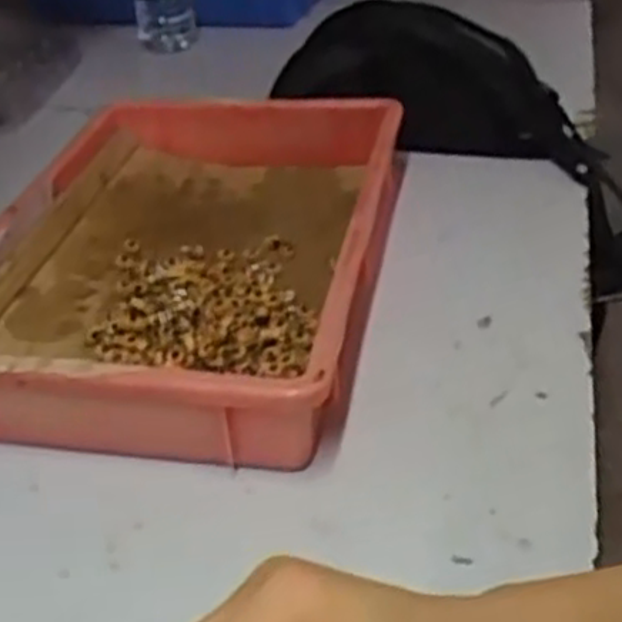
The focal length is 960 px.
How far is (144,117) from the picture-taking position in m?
0.773

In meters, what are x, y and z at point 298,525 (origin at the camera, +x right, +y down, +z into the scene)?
(-0.006, 0.101, 0.458)

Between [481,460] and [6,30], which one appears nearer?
[481,460]

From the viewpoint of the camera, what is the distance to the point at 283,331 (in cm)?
56.7

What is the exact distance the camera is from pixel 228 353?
1.786 feet

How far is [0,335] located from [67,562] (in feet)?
0.585

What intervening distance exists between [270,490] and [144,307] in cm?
16.0

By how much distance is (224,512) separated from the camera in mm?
473

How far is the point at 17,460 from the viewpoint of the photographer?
0.512 meters

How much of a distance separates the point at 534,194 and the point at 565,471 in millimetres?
317

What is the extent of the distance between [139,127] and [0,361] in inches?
13.66

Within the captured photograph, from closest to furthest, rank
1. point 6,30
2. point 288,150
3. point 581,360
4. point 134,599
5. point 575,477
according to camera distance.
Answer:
point 134,599
point 575,477
point 581,360
point 288,150
point 6,30

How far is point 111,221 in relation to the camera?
0.701 metres

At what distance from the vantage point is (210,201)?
0.743 m

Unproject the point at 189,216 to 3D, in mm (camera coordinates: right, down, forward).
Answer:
(-94, -73, 730)

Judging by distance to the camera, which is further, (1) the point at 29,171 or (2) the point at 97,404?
(1) the point at 29,171

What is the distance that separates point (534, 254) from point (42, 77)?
1.812ft

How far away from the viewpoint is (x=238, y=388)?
45.5 centimetres

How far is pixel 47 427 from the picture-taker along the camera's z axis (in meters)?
0.506

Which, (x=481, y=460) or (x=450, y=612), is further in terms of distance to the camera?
(x=481, y=460)

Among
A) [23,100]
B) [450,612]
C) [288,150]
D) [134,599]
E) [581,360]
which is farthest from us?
[23,100]

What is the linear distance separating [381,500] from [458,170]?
38.6cm

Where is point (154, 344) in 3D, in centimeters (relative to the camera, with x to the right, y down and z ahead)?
(-9.1, 2.0, 55.4)
